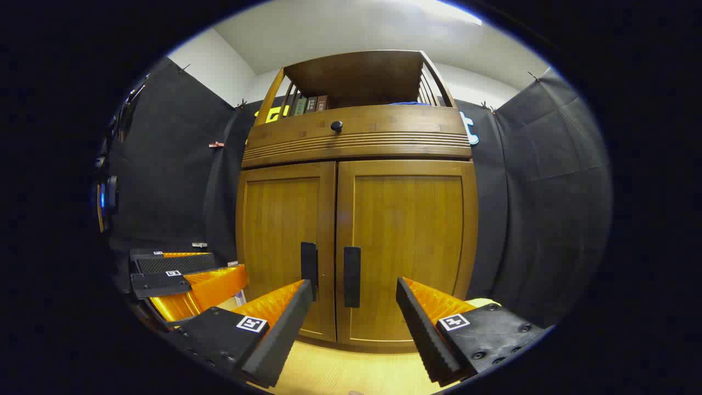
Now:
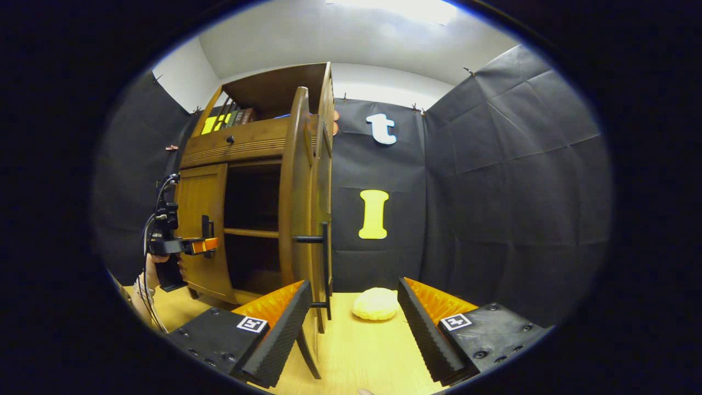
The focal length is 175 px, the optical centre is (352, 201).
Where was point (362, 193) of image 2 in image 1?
hidden
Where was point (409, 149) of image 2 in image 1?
[488, 150]
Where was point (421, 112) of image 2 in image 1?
[491, 111]
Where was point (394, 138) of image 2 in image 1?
[476, 138]
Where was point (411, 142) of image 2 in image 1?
[489, 143]
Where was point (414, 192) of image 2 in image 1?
[497, 195]
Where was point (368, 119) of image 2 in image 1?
hidden
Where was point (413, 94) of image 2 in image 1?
[475, 90]
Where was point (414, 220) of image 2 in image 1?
[497, 225]
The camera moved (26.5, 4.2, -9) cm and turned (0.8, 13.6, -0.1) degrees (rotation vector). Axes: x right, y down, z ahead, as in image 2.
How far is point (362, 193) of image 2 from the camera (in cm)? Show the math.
Match in image 1: hidden, so can't triangulate
Depth by eye ~ 101.6 cm
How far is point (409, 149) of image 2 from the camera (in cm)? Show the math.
Match in image 1: (488, 150)
Lens distortion: too large to triangulate
Depth by eye ~ 108.2 cm
